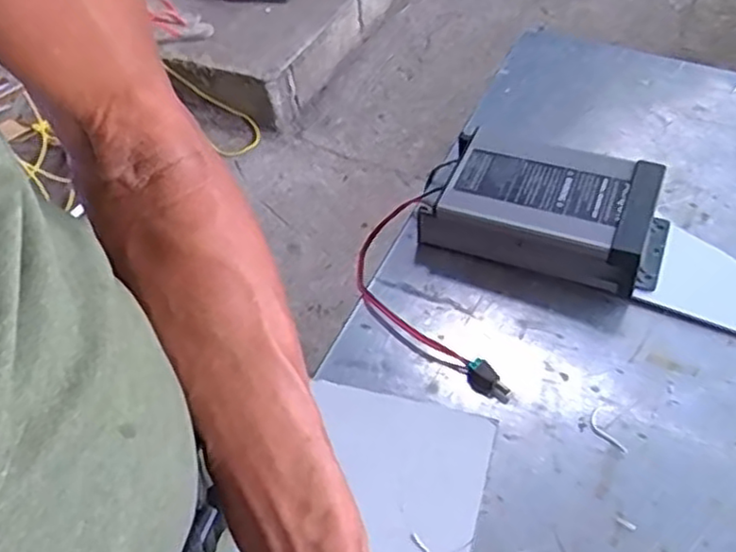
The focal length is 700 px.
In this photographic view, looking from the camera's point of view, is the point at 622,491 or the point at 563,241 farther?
the point at 563,241

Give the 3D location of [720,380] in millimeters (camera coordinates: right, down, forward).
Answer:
(252, 75, 485)

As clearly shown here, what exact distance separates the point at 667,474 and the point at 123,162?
0.376 meters

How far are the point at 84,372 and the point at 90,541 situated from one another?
5.6 centimetres

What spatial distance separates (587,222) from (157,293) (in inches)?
12.78

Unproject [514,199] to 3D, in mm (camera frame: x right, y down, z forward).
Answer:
(116, -60, 544)

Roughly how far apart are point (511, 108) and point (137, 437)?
21.92 inches

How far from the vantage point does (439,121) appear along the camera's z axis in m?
1.890

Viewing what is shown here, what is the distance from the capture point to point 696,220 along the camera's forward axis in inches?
23.18

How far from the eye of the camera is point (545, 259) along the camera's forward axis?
53.9cm

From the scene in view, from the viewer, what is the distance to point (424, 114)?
192.8 cm

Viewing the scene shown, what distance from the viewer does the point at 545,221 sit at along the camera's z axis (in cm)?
52.5

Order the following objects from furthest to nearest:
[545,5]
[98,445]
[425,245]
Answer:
[545,5]
[425,245]
[98,445]

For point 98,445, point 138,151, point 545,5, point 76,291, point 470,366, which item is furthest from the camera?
point 545,5

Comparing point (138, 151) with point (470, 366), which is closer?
point (138, 151)

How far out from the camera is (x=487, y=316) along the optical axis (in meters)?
0.533

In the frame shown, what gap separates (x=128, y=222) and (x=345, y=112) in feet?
5.483

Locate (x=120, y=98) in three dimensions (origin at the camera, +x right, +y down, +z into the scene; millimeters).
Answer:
(-103, -74, 298)

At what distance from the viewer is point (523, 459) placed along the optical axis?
0.455m

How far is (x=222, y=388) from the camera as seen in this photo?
326mm

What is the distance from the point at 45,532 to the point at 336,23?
6.613 ft

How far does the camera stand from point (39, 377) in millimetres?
236

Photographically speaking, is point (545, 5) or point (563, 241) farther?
point (545, 5)
